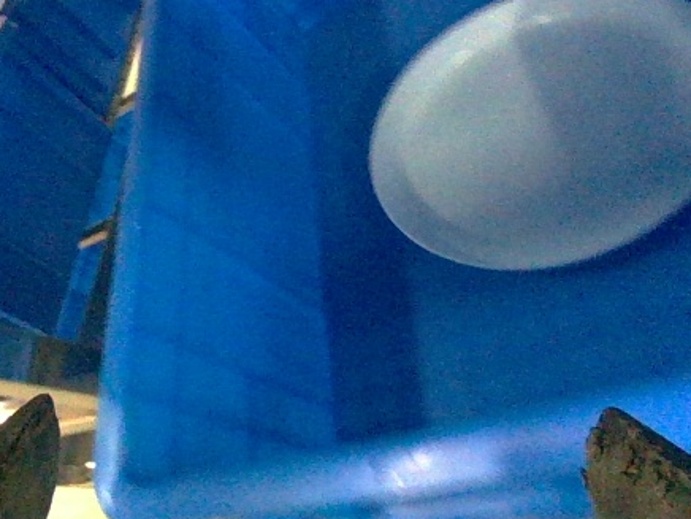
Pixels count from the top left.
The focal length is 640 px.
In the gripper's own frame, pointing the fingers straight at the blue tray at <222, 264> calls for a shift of 34 mm to the left and 89 mm down.
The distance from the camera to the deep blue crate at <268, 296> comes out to 356 mm.
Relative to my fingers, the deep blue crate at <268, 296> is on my left.
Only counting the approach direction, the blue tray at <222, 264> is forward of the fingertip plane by 213 mm.
